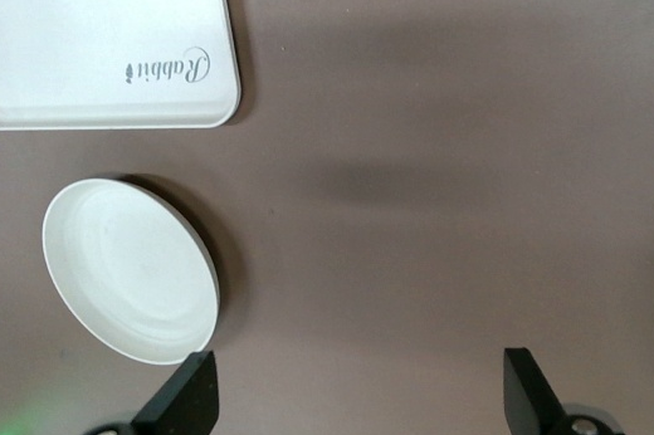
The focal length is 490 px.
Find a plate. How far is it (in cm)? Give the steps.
Pixel: (131, 267)
Edge pixels: (57, 195), (206, 343)
Size in pixels = √((206 − 57)² + (343 − 195)²) = 210 px
Physical size ≈ 19.5 cm
Depth = focal length × physical size ÷ size in pixels = 490 × 19.5 ÷ 210 = 45.5 cm
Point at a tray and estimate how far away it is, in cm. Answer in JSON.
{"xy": [108, 27], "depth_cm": 39.5}
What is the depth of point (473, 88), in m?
0.33
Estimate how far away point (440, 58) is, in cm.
32.9
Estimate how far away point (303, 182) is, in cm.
39.4
